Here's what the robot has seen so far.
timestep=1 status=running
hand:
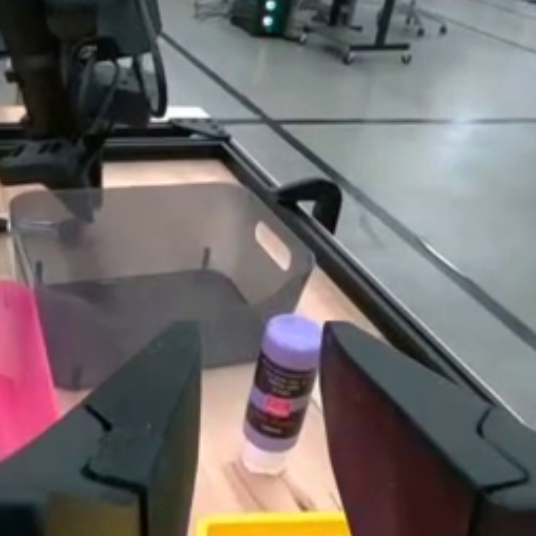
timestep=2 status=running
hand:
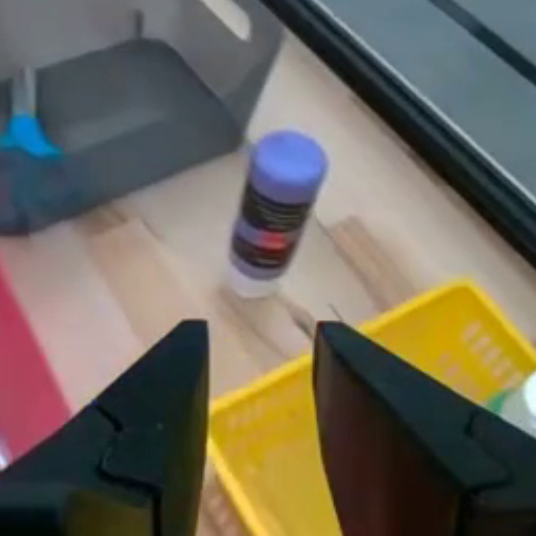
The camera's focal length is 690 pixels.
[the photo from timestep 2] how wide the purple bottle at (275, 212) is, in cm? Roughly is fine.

Measured across, the purple bottle at (275, 212) comes to 3 centimetres.

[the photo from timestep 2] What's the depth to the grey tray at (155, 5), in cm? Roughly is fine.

Seen from the camera, the grey tray at (155, 5) lies at a depth of 47 centimetres.

